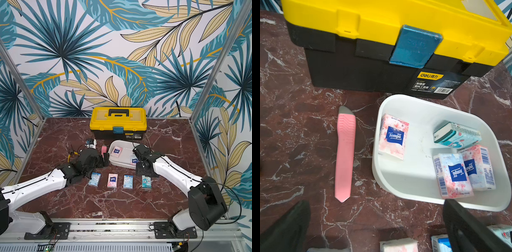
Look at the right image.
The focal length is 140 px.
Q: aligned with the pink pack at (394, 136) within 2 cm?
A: No
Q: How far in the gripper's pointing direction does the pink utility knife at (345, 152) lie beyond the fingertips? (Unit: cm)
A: 13.6 cm
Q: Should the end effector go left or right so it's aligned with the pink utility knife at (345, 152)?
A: Left
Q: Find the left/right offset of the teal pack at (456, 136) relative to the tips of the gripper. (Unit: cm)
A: Right by 15.8 cm
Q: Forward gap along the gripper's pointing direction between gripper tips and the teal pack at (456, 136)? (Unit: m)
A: 0.177 m
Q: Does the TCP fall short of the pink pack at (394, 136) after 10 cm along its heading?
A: Yes
